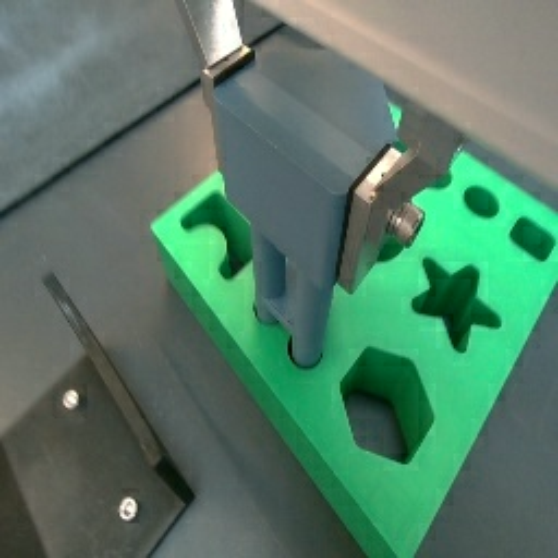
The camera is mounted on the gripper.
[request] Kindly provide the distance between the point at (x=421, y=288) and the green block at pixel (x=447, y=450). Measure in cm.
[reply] approx. 8 centimetres
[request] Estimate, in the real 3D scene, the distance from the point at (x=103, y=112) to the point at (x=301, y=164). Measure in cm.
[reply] approx. 35 centimetres
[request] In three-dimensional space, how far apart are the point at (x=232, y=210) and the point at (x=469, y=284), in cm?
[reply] approx. 18 centimetres
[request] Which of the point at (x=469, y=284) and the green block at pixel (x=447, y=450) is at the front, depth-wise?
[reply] the green block at pixel (x=447, y=450)
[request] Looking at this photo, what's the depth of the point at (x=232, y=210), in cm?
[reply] approx. 26 centimetres
